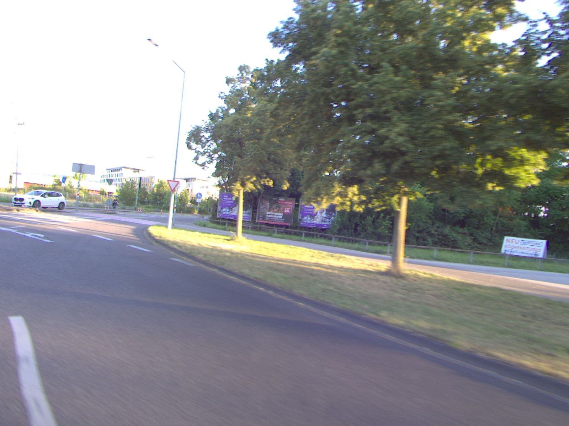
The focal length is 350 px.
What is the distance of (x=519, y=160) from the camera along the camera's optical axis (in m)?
9.69

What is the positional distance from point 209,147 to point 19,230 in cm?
919

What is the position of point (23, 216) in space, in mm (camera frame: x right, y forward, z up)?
(-14975, 20481, -181)

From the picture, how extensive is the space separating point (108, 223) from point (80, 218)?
311 cm

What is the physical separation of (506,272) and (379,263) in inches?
286

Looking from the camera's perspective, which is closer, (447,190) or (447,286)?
(447,190)

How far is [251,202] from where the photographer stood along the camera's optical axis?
1389 inches

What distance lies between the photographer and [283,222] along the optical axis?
115ft

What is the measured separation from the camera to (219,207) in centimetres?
3682

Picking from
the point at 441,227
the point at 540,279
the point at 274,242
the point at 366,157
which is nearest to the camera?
the point at 366,157

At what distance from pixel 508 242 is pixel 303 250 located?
21037mm

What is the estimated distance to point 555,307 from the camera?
31.8ft

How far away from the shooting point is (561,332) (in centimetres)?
681

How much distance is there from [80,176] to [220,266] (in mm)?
27990

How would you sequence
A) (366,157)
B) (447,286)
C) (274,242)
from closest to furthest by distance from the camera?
(366,157) → (447,286) → (274,242)

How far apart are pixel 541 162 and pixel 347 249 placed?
12.7m

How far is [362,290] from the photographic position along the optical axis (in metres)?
8.57

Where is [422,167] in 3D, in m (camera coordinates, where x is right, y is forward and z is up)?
(3.17, 8.00, 1.02)

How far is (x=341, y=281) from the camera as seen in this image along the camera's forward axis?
9.63 meters

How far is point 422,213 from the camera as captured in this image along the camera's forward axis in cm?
3043

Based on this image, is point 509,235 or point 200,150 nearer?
point 200,150

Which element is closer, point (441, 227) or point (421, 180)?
point (421, 180)

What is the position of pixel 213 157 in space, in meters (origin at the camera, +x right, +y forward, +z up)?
(-3.82, 19.06, 2.87)
